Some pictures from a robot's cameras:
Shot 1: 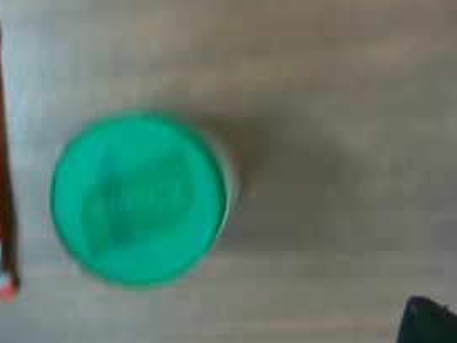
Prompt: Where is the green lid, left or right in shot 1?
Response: Left.

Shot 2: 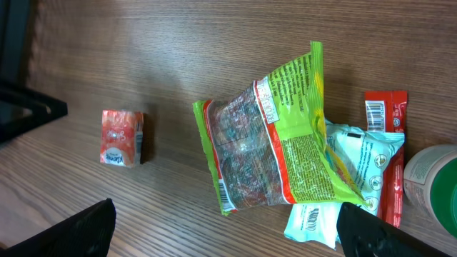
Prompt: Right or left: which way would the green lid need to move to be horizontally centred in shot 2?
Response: Left.

